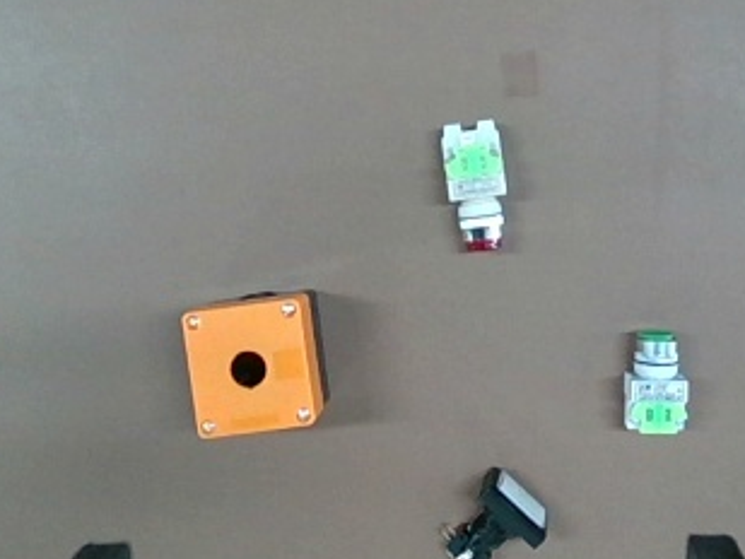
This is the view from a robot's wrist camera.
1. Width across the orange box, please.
~3.1 inches.
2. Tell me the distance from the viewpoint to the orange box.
~21.9 inches.
